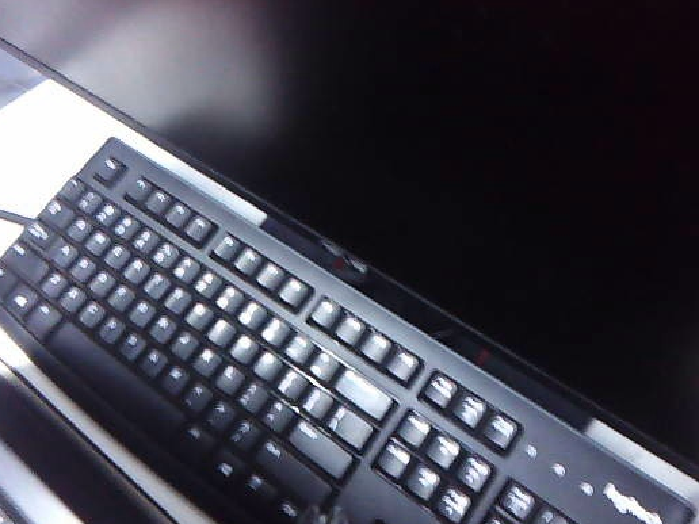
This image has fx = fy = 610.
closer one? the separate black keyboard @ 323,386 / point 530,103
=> point 530,103
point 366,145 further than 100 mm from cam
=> yes
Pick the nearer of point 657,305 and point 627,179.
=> point 627,179
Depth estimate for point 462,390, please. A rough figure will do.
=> 340 mm
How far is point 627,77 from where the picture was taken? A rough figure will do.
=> 132 mm
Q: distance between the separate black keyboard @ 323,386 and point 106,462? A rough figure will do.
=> 128 mm
